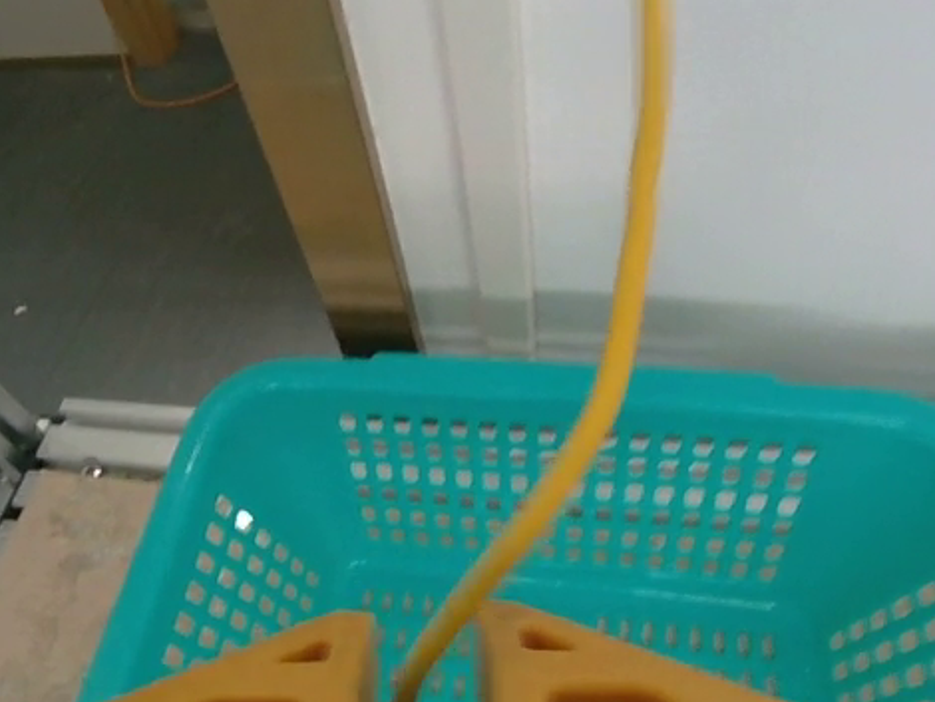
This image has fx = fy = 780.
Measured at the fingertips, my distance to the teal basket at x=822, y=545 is 22.9 centimeters.
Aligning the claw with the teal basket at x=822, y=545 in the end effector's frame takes 14.2 centimeters to the right and 10.6 centimeters down.
